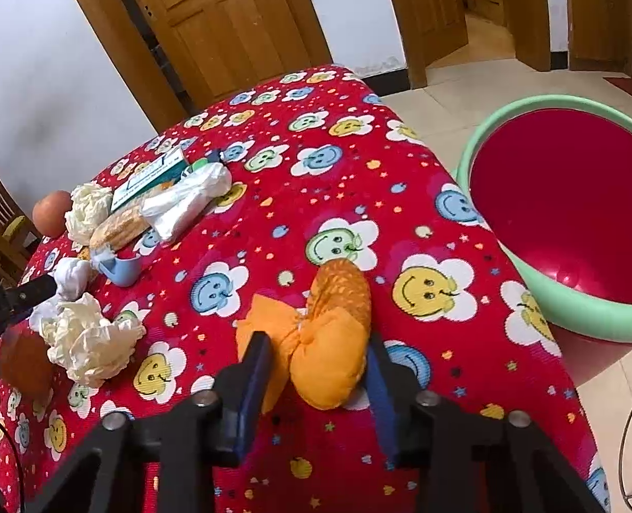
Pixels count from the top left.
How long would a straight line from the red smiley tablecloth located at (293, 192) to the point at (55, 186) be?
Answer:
223.0cm
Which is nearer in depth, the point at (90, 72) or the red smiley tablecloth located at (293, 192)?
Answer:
The red smiley tablecloth located at (293, 192)
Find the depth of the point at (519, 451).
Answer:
5.1cm
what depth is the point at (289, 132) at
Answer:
26.6cm
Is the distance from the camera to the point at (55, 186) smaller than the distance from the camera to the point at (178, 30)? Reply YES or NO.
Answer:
NO
